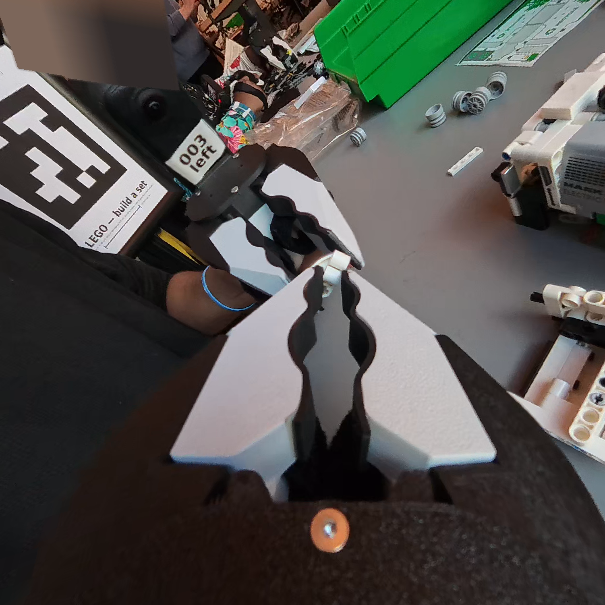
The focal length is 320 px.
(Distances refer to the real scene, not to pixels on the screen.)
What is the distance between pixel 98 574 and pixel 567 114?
233 mm

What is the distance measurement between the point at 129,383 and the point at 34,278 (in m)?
0.12

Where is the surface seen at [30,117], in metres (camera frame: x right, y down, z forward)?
(-0.380, -0.260, 0.510)

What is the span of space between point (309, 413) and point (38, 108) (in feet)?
2.16

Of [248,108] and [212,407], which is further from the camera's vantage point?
[248,108]

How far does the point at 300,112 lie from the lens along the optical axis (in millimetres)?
503

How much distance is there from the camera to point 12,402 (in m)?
0.23

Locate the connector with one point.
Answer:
(336, 264)

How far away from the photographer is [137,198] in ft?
1.98

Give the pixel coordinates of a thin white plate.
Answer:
[465,161]

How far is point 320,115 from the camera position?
473 mm

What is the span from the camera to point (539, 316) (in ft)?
0.56

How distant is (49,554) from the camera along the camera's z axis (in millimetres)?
54

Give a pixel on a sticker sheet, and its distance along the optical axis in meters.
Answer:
(556, 3), 0.318 meters

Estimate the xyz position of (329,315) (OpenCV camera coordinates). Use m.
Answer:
(0.026, 0.013, 0.290)

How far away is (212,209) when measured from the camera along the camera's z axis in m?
0.23

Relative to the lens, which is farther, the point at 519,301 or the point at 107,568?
the point at 519,301

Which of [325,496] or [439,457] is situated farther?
[325,496]

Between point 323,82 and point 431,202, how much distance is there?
37.8 cm

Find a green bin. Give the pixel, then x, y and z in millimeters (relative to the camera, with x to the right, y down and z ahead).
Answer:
(430, 3), at (150, -344, 365)

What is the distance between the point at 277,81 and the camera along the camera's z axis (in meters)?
1.05
